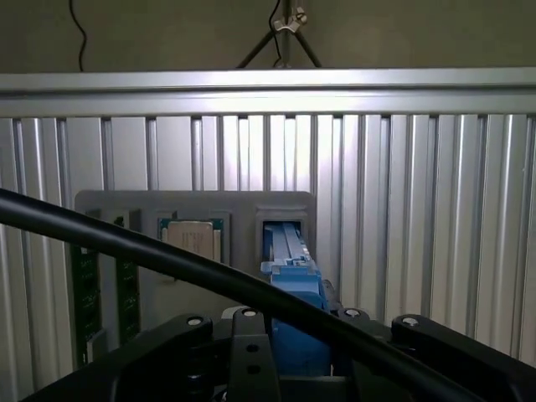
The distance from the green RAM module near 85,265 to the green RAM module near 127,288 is 1.6 inches.
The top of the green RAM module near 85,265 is 1.2 inches above the tabletop.
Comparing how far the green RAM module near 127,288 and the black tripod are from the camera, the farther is the black tripod.
